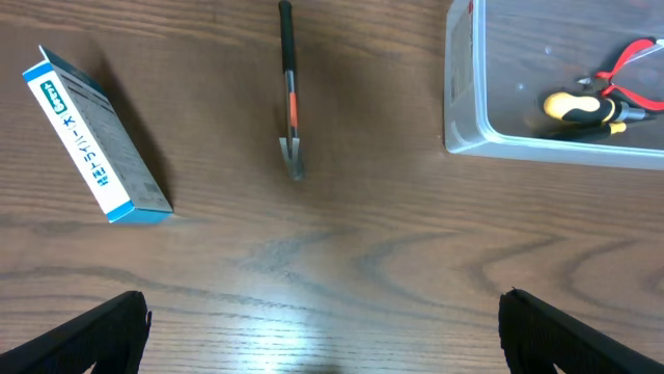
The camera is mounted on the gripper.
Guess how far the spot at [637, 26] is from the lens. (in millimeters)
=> about 388 mm
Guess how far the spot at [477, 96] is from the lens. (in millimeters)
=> about 258 mm
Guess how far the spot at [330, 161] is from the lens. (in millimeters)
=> about 339 mm
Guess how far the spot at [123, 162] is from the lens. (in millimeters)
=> about 276 mm
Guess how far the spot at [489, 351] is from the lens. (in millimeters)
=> about 329 mm
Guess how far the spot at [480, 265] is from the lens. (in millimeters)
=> about 339 mm
